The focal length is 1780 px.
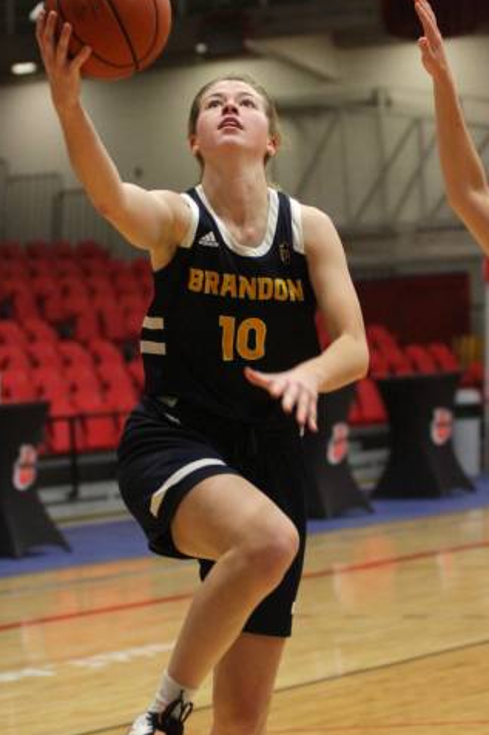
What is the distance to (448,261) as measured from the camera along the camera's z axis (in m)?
23.0

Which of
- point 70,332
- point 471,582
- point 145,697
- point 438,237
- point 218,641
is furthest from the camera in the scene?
point 438,237

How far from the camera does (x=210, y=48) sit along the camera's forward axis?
21817mm

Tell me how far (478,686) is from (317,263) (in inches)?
124

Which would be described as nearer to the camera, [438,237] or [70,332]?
[70,332]

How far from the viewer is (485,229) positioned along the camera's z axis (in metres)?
3.80

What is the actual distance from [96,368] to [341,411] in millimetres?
2634

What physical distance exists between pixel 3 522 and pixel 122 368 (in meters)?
4.15

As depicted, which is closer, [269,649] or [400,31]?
[269,649]

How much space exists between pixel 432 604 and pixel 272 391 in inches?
241

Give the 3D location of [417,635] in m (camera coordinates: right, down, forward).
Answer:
(0.84, 1.29, 8.64)

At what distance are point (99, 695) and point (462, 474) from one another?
9542 millimetres

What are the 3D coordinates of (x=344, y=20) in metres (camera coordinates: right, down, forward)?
(1.21, -4.17, 21.44)

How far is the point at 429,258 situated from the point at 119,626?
44.2ft

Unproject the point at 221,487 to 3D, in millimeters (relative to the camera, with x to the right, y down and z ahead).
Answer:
(-54, 276, 4120)

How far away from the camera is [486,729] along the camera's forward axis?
20.5 ft

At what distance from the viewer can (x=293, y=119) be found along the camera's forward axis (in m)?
23.4

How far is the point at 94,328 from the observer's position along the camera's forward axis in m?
18.2

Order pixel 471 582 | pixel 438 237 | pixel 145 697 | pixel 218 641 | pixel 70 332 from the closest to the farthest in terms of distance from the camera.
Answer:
pixel 218 641 → pixel 145 697 → pixel 471 582 → pixel 70 332 → pixel 438 237

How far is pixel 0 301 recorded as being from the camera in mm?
18926

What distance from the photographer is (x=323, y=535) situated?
13590 millimetres

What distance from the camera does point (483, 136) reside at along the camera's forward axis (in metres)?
22.4

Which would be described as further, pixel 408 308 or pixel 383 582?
pixel 408 308
